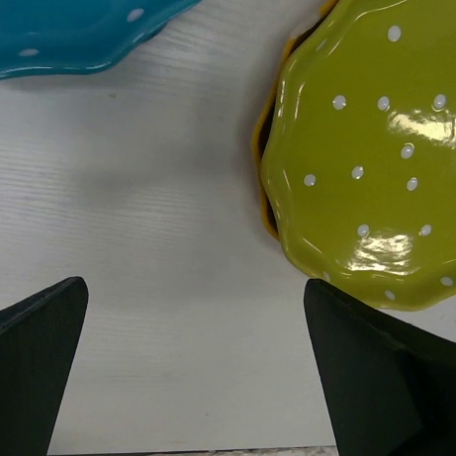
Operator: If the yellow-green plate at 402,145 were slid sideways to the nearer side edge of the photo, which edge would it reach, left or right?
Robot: right
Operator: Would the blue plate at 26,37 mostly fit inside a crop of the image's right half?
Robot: no
